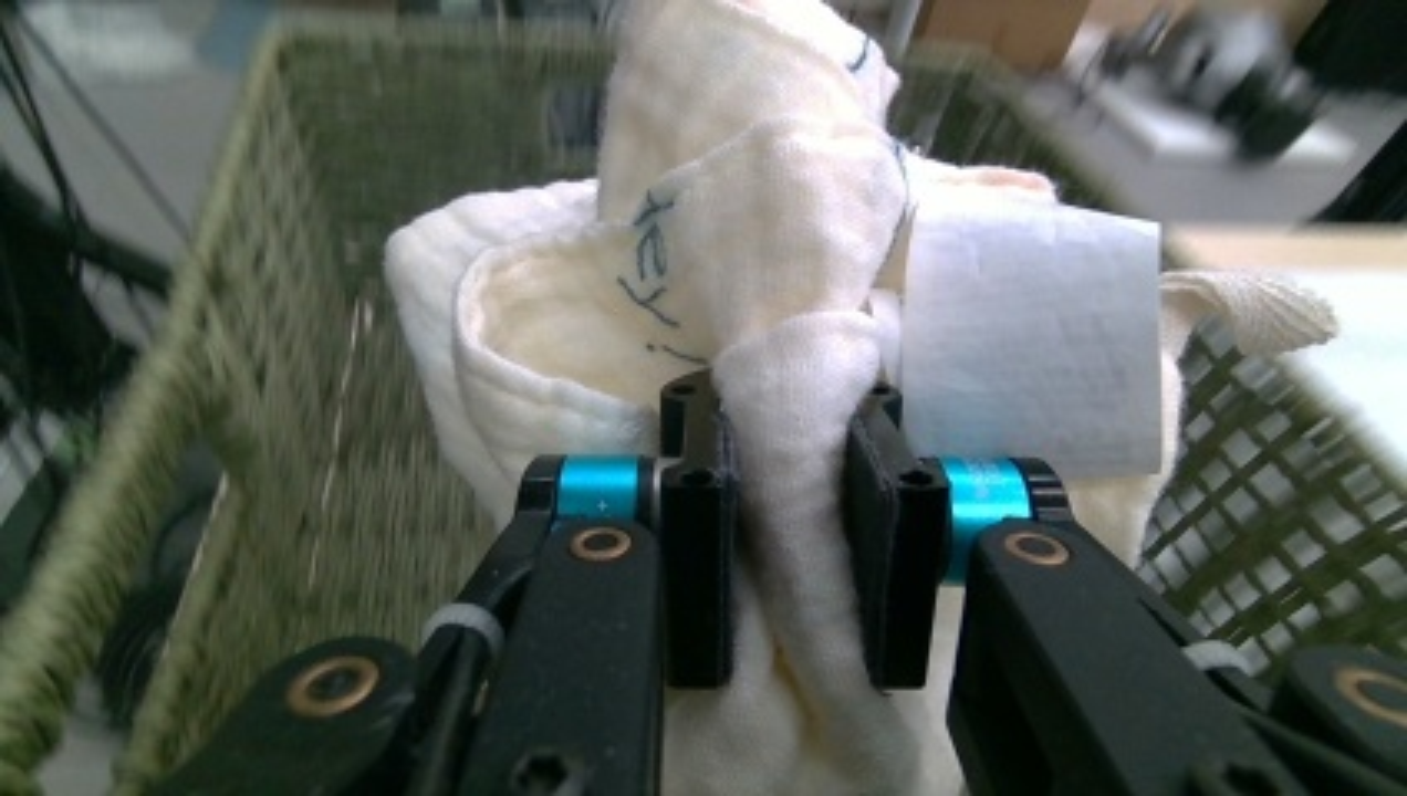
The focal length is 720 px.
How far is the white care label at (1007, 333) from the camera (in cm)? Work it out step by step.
True size ≈ 3.3 cm
Edge pixels: (904, 333), (1156, 333)
Size in pixels = 1156 − 904 = 252 px
Depth = focal length × true size ÷ size in pixels = 720 × 3.3 ÷ 252 = 9.4 cm
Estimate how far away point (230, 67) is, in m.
1.751
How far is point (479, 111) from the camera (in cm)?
26.5
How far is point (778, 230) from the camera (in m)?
0.096
